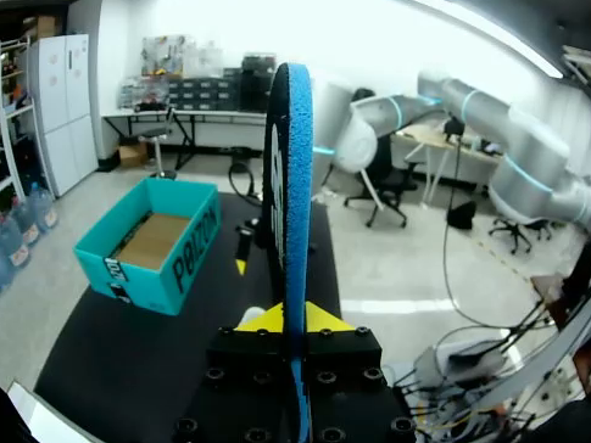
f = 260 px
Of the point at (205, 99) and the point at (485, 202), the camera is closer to the point at (205, 99).
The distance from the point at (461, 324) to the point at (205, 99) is 3.22 meters.
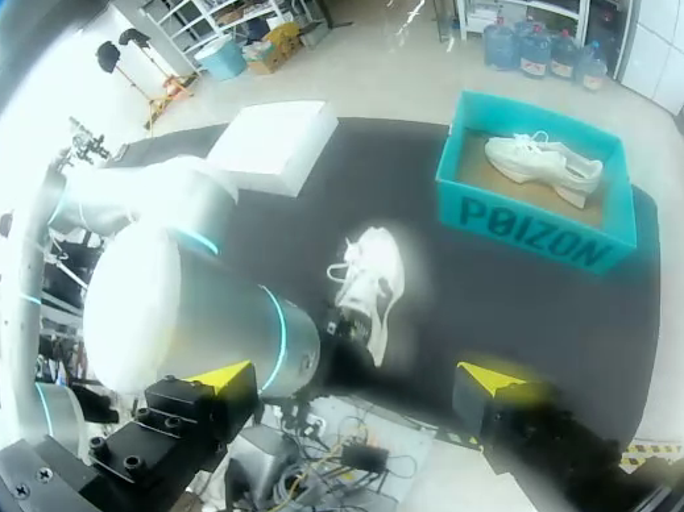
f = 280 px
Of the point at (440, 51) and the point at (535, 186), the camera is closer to the point at (535, 186).
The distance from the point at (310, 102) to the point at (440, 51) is 2.09 meters.
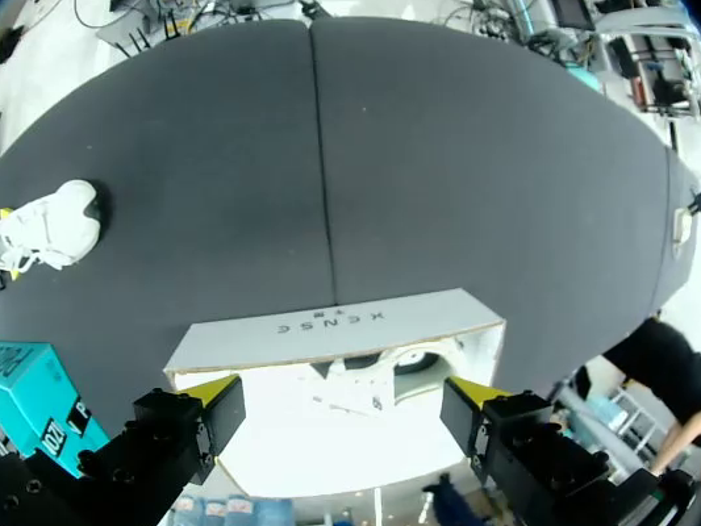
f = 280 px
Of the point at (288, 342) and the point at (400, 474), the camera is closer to the point at (288, 342).
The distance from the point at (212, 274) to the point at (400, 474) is 0.40 meters.
